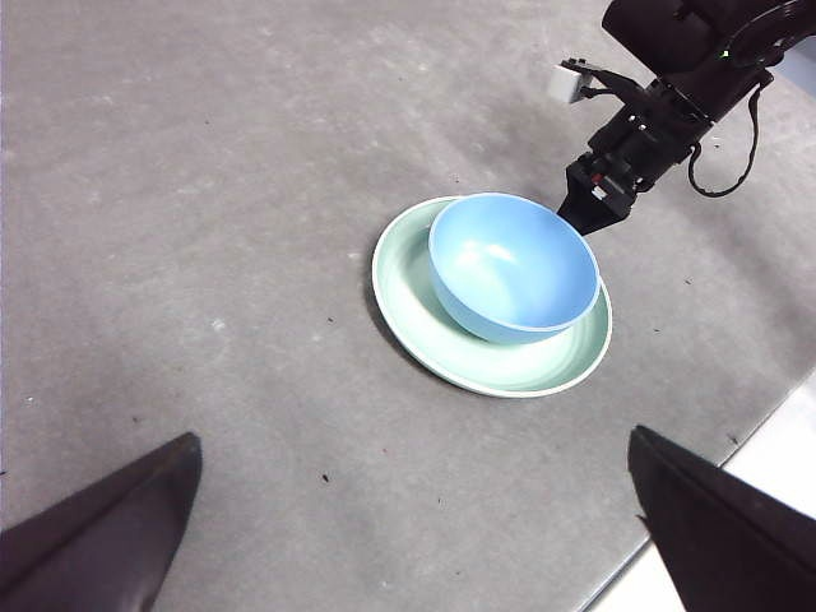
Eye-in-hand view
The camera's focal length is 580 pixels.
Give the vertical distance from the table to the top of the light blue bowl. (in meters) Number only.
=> 0.056
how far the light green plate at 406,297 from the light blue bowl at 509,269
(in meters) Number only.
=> 0.101
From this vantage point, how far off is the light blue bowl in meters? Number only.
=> 0.501
